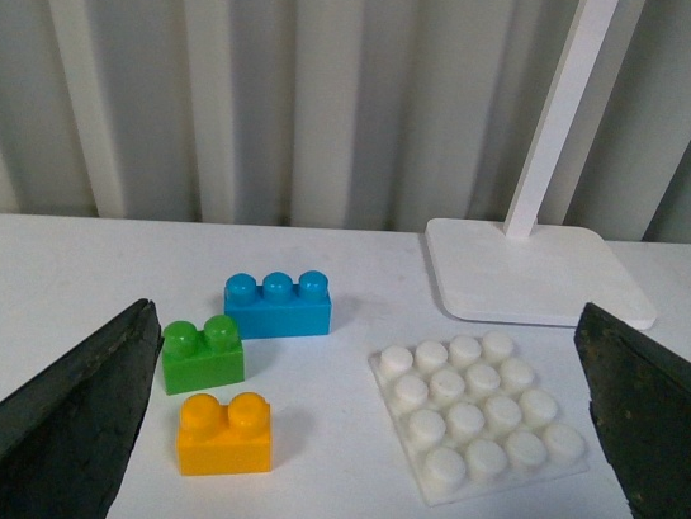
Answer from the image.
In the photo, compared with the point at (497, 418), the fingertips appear higher.
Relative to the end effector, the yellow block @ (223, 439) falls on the left.
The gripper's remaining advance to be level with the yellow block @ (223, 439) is 14.2 cm.
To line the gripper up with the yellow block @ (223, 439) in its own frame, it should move 7.1 cm left and 23.0 cm down.
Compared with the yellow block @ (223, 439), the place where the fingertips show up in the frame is higher.
